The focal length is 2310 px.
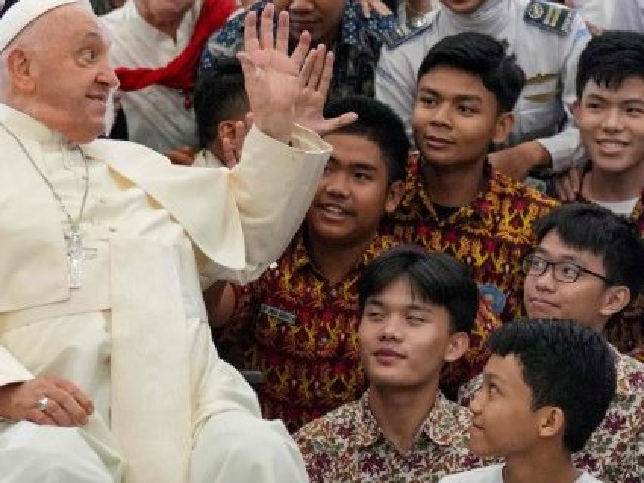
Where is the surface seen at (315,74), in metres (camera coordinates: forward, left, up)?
(5.85, 0.02, 0.42)

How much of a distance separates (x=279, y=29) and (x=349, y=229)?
748 millimetres

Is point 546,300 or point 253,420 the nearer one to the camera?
point 253,420

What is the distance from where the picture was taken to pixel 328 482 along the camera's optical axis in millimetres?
5842

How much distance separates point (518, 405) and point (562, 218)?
88 centimetres

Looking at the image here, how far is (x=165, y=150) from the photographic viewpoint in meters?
6.97

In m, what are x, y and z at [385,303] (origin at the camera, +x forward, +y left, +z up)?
(5.89, -0.16, -0.16)

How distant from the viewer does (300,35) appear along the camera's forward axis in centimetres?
627

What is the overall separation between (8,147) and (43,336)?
503 millimetres

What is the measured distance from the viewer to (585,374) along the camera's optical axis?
552cm

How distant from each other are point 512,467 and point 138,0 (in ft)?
7.56

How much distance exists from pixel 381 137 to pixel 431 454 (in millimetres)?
983

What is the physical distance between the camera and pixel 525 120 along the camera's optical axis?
7212mm

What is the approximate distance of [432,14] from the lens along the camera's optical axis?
7345 millimetres

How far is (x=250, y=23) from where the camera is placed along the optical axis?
18.7 ft

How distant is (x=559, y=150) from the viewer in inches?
274

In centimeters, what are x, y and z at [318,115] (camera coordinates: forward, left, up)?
(583, 1, 32)

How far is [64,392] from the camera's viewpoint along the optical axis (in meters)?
4.96

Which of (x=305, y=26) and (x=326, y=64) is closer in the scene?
(x=326, y=64)

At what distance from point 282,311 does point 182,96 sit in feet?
3.59

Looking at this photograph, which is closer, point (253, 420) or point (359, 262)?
point (253, 420)
